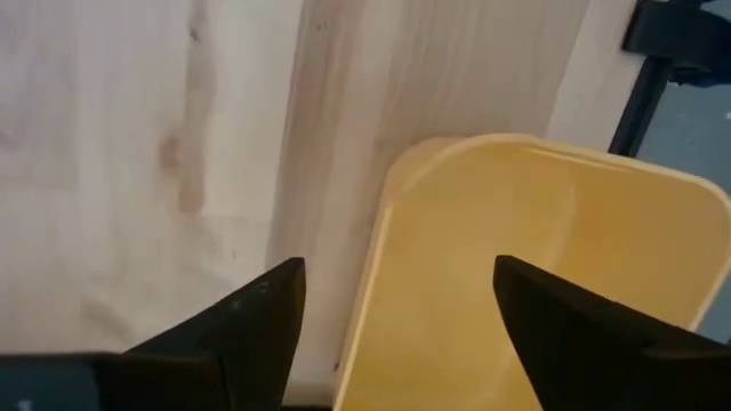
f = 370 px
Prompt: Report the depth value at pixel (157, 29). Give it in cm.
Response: Maybe 16.5 cm.

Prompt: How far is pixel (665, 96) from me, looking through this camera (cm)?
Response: That's 21.1 cm.

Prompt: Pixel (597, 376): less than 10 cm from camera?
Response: Yes.

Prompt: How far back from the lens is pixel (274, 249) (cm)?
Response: It's about 20.9 cm away.

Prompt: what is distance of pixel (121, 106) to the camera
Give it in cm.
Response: Somewhere near 17.4 cm.

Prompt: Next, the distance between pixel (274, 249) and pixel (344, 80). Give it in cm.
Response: About 9.9 cm apart.

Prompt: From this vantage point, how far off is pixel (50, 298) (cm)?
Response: Its depth is about 20.1 cm.

